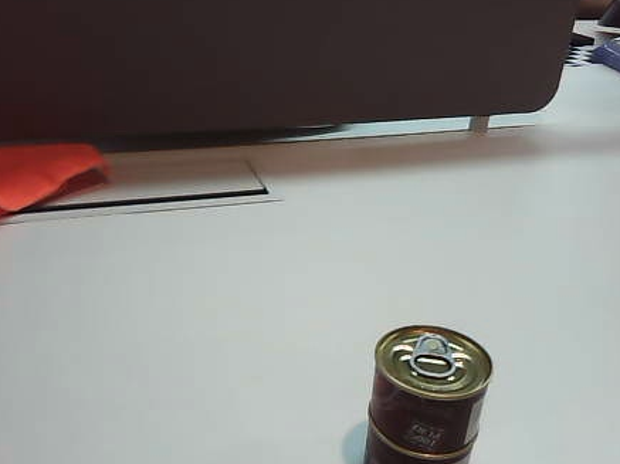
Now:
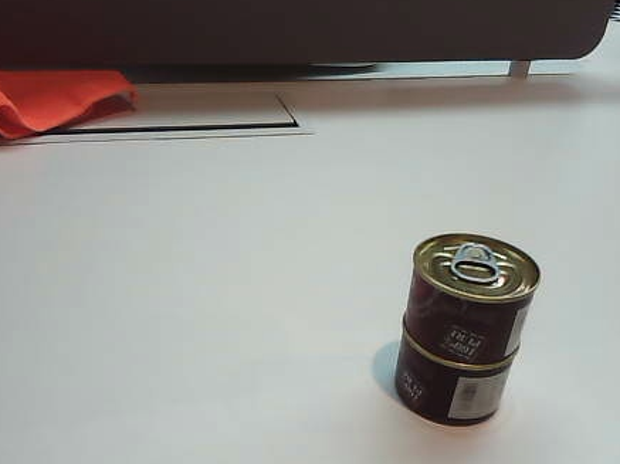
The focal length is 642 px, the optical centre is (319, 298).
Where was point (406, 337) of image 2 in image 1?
[372, 427]
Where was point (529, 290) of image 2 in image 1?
[483, 384]
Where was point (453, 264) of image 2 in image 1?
[412, 358]
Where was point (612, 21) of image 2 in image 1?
[567, 67]
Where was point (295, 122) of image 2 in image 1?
[265, 189]
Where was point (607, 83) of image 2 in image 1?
[564, 133]
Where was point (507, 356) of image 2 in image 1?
[466, 444]
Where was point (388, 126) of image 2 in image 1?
[355, 190]
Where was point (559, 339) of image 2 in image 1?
[520, 411]
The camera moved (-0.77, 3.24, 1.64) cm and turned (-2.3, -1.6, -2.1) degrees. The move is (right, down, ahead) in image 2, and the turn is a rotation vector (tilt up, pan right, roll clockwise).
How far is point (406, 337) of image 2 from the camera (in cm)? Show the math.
Match in image 1: (372, 427)
Lens distortion: small
Without the rotation = (372, 427) rotated by (2.3, 1.6, 2.1) degrees = (385, 403)
Parallax in y = 403 - 337 = 66 px
Pixels from centre = 403 - 298 = 105 px
Depth = (focal length * move down - pixels from centre * move ahead) / parallax = (642 * 3.24 - 105 * 1.64) / 66 = (2080.08 - 172.2) / 66 = 1907.88 / 66 = 28.9 cm
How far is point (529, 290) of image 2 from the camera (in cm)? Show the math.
Match in image 1: (483, 384)
Lens distortion: small
Without the rotation = (483, 384) rotated by (2.3, 1.6, 2.1) degrees = (499, 365)
Parallax in y = 365 - 290 = 75 px
Pixels from centre = 365 - 298 = 67 px
Depth = (focal length * move down - pixels from centre * move ahead) / parallax = (642 * 3.24 - 67 * 1.64) / 75 = (2080.08 - 109.88) / 75 = 1970.2 / 75 = 26.3 cm
